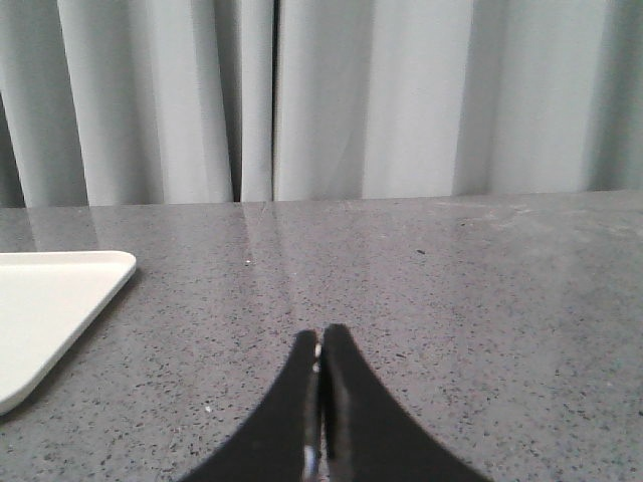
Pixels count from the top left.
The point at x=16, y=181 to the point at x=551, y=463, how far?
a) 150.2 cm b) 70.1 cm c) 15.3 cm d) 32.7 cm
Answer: b)
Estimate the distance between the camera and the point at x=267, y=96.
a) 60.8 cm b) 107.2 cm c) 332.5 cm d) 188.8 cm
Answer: a)
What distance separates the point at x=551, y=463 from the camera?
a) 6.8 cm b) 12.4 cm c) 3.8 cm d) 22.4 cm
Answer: d)
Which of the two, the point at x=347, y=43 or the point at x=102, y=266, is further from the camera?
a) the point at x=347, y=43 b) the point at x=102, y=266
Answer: a)
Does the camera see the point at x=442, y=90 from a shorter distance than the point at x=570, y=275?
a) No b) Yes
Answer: a)
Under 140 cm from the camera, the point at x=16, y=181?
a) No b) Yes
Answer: b)
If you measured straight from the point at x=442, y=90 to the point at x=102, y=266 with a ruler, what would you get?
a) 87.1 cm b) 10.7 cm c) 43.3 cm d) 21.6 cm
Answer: c)
